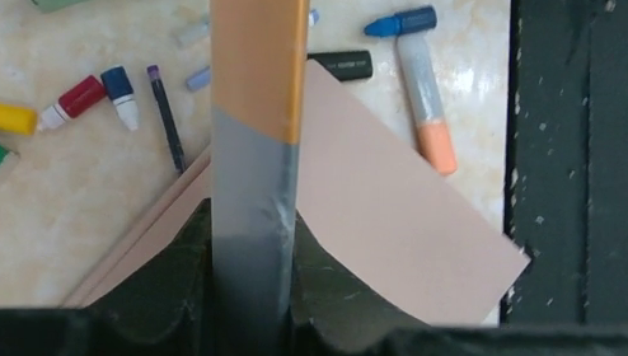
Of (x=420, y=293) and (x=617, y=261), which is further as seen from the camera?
(x=617, y=261)

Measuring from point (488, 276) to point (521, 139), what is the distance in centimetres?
11.9

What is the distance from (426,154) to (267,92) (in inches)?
15.18

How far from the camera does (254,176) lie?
8.8 cm

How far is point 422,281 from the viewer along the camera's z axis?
1.441 feet

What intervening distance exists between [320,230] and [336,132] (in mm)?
76

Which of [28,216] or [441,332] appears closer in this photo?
[441,332]

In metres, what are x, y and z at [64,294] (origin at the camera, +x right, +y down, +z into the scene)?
(-0.193, 0.090, 0.409)

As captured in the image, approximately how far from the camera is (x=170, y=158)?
1.415ft

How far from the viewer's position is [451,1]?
0.482 m

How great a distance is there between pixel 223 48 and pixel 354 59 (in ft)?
1.248

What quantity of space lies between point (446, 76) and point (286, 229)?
1.345 feet

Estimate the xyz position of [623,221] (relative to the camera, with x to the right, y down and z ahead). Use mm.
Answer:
(249, 34, 480)

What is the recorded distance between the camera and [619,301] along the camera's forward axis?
0.474 metres

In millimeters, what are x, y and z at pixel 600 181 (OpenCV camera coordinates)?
(233, 1, 481)

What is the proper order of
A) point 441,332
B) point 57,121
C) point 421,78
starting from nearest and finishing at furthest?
point 441,332, point 57,121, point 421,78

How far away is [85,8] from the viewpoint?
0.429 m

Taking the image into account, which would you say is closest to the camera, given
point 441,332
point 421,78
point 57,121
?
point 441,332

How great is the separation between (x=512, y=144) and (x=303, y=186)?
0.607ft

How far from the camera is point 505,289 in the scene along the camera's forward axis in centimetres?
45.0

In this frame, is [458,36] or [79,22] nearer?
[79,22]

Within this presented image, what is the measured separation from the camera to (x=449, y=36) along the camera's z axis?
1.570 ft

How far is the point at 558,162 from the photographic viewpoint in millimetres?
481
